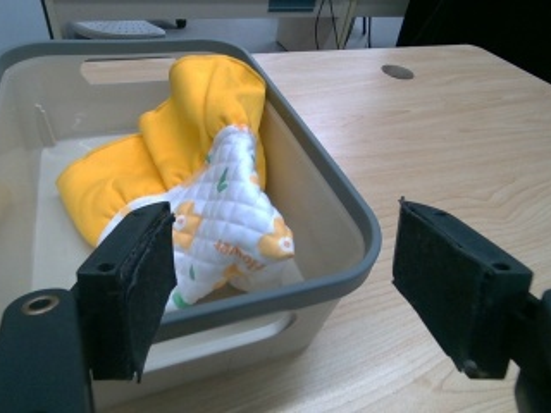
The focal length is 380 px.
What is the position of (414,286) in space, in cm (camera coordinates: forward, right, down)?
(9.5, 3.4, 2.0)

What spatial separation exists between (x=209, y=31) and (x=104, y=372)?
1.948 m

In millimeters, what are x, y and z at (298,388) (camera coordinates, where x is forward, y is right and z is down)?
(215, 13, 104)

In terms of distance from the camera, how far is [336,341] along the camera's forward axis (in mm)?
239

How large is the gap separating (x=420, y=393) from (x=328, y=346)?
0.191 ft

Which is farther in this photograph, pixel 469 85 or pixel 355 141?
pixel 469 85

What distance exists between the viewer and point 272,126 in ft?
0.912

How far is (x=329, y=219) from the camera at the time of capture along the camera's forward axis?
0.224 meters

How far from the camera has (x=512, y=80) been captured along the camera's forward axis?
24.05 inches

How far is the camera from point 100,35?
1.697m

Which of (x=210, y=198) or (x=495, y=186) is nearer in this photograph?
(x=210, y=198)

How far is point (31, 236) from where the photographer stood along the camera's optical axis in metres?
0.248

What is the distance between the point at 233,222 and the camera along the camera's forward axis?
0.641 feet

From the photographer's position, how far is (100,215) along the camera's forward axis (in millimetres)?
237

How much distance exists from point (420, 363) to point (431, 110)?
1.153 ft

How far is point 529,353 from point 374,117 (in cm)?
41.6

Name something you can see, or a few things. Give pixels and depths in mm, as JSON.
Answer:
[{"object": "grey bin", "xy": [329, 184], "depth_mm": 223}, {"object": "cloth", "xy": [226, 233], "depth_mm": 195}, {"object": "desk", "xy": [482, 172], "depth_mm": 407}]

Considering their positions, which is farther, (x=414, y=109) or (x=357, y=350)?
(x=414, y=109)
